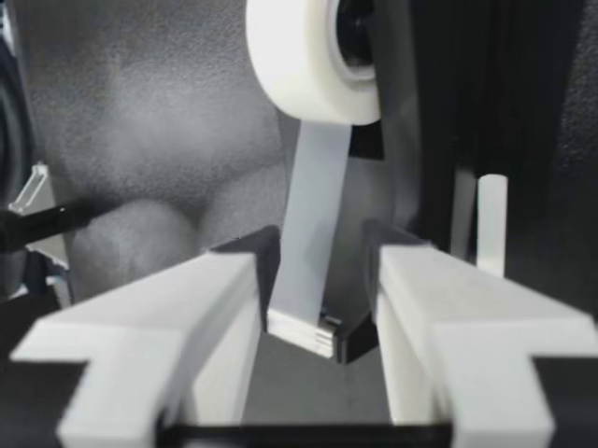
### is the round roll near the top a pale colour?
yes, it's whitish

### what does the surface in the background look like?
it's a dark grey, slightly shiny surface with some lighter patches.

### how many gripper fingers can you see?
there are two gripper fingers in view.

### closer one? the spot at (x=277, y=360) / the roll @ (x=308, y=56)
Checking the spot at (x=277, y=360) against the roll @ (x=308, y=56), the one with less depth is the roll @ (x=308, y=56).

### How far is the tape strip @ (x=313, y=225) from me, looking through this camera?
Looking through the camera, the tape strip @ (x=313, y=225) is about 16.5 cm away.

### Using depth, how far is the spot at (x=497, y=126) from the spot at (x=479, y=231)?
The real-world distance between the spot at (x=497, y=126) and the spot at (x=479, y=231) is approximately 3.6 cm.

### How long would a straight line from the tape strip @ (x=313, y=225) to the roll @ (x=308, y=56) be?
The segment joining the tape strip @ (x=313, y=225) and the roll @ (x=308, y=56) has a length of 4.7 cm.

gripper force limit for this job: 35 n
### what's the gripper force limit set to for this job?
the gripper force limit is set to 35 n.

